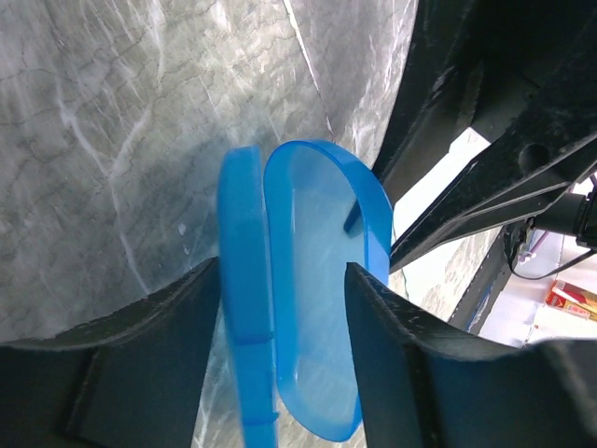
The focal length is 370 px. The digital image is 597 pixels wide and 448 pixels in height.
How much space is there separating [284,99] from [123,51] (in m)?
0.08

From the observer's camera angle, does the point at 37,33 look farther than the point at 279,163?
No

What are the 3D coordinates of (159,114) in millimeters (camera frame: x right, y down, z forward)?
(-52, -42, 137)

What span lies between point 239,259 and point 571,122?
102 millimetres

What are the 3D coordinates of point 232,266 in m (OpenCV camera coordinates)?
(-0.021, 0.013, 0.121)

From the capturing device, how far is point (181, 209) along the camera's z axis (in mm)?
153

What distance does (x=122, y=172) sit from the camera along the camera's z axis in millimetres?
133

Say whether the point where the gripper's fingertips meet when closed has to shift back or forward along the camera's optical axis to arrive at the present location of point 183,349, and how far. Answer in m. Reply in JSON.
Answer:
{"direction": "back", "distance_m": 0.052}

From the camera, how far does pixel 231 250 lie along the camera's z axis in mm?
120

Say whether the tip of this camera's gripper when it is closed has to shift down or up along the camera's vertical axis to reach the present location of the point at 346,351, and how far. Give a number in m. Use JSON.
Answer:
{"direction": "down", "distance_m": 0.049}

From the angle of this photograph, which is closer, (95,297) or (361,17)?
(95,297)

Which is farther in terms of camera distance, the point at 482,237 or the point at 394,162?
the point at 482,237

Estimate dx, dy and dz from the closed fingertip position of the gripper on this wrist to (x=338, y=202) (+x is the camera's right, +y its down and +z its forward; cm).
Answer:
(2.4, -2.8, 1.3)

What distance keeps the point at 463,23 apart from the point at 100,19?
11.3 centimetres

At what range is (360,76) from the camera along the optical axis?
21.4 centimetres

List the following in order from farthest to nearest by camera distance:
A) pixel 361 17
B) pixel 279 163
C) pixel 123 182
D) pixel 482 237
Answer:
pixel 482 237
pixel 361 17
pixel 279 163
pixel 123 182

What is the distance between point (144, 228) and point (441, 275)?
319 millimetres

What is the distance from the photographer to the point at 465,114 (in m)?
0.15

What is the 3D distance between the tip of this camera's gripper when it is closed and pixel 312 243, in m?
0.04

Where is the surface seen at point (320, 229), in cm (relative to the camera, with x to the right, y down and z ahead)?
(1.1, 0.1, 17.6)

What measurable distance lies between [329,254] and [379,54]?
13.1cm

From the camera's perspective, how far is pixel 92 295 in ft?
0.44

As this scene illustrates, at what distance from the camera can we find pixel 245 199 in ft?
0.40

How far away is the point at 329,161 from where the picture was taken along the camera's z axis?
153mm

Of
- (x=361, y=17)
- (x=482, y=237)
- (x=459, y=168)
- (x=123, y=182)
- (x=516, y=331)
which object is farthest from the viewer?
(x=516, y=331)

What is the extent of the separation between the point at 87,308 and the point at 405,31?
0.781ft

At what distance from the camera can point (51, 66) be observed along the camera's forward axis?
0.11m
